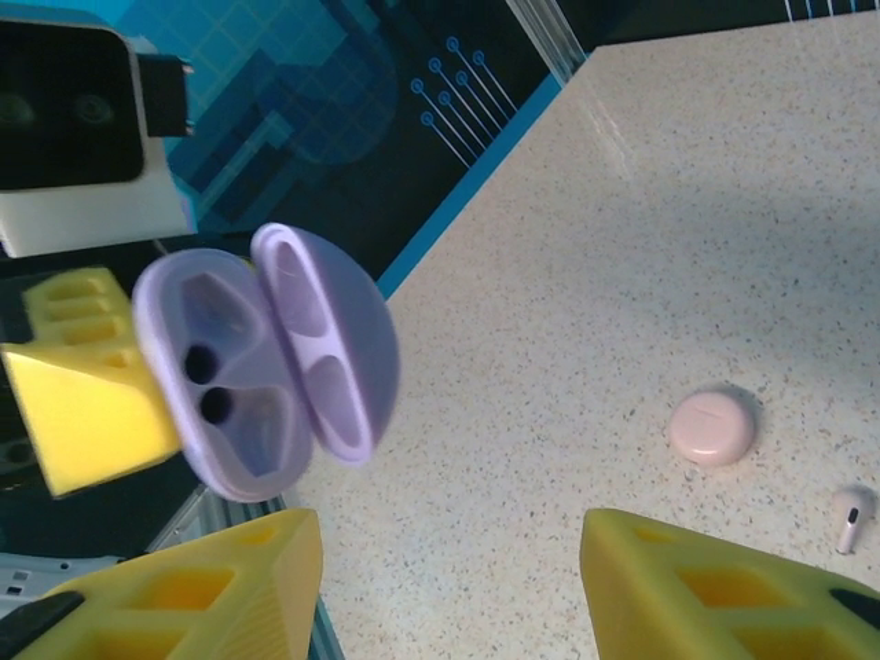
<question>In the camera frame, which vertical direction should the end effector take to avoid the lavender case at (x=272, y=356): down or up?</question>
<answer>Down</answer>
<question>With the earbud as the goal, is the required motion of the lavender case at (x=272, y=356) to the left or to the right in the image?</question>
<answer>Right</answer>
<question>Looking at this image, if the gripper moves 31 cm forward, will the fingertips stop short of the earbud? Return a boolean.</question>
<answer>False</answer>
